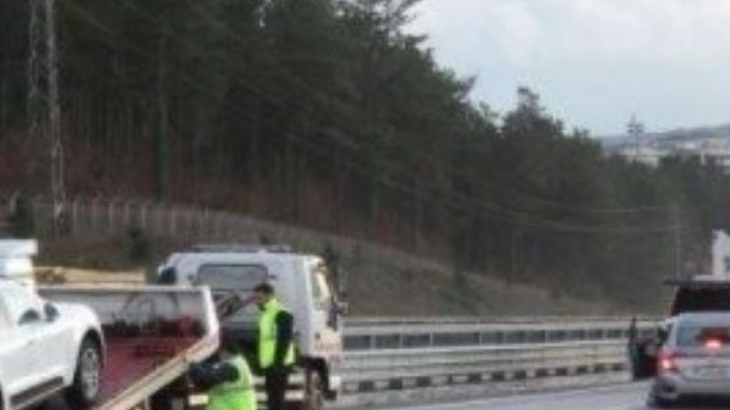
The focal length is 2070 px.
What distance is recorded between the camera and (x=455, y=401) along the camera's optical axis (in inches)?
1439

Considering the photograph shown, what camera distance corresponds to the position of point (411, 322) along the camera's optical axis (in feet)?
138

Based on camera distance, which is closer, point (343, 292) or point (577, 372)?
point (343, 292)

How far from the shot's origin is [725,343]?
33.5 metres

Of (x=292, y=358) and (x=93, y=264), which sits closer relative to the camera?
(x=292, y=358)

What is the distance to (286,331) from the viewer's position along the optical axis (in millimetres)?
23221

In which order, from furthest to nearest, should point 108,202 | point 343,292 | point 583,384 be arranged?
1. point 108,202
2. point 583,384
3. point 343,292

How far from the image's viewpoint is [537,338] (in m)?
51.1

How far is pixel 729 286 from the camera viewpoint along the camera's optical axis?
41628mm

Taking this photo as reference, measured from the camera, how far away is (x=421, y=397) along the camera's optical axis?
123 feet

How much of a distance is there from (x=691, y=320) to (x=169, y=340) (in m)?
13.1

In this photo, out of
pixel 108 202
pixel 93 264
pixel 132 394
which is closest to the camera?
pixel 132 394

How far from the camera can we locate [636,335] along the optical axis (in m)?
49.3

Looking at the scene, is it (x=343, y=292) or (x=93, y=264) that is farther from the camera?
(x=93, y=264)

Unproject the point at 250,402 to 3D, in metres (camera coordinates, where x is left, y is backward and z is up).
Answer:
(1.28, -23.30, -2.21)

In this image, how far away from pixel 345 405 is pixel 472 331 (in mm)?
10663

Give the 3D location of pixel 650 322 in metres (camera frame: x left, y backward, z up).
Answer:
(-7.97, -58.10, -3.28)

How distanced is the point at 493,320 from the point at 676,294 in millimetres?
6990

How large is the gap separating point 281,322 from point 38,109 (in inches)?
1607

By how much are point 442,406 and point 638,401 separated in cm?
428

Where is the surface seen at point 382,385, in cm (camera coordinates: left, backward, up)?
(-31, -3633, -316)

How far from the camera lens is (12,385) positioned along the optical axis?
2024 cm

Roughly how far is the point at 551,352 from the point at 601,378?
4144mm
